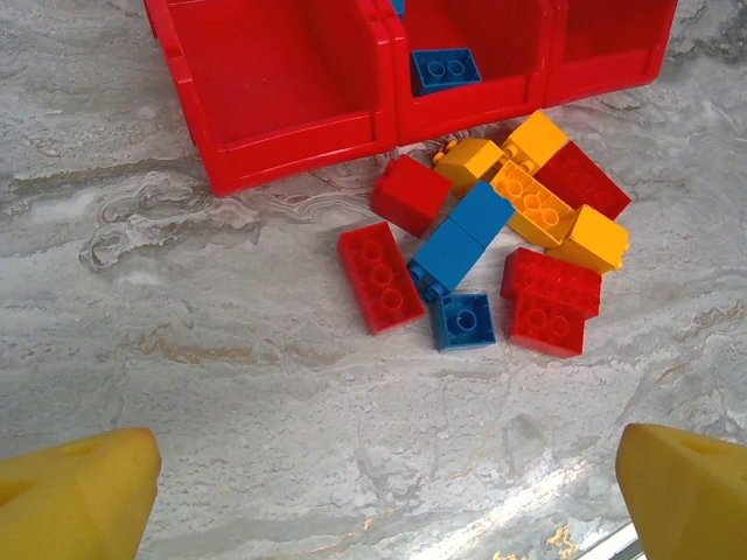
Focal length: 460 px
Question: Ranking the objects by how close they appear to the image's bottom edge, closest first, does the blue lego seen at column 460, row 317 rank above the blue brick seen at column 483, row 212?
Answer: yes

Question: Looking from the bottom of the picture upward, is the blue lego seen at column 460, row 317 seen earlier than the blue brick seen at column 483, row 212?
Answer: yes

Question: To separate the blue lego seen at column 460, row 317 from the gripper, is it good advice to move the blue lego seen at column 460, row 317 toward the camera image's left?
Answer: no

